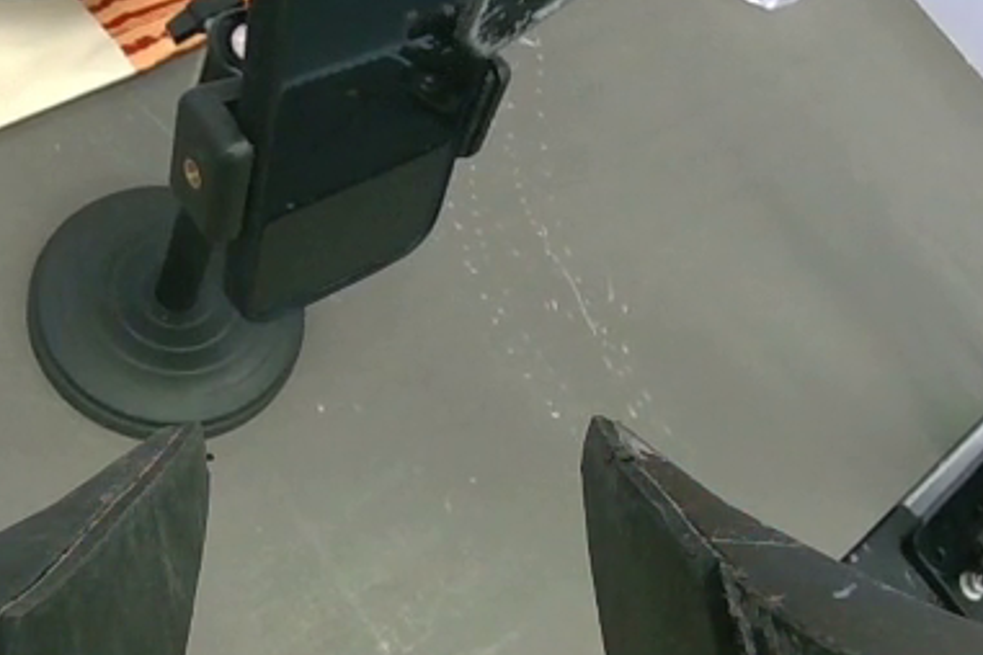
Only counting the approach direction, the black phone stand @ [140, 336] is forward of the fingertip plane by 169 mm.
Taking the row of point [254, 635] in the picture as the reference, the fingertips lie above it.
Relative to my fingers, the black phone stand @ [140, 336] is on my left.
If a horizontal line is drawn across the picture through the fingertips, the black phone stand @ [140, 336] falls above it.
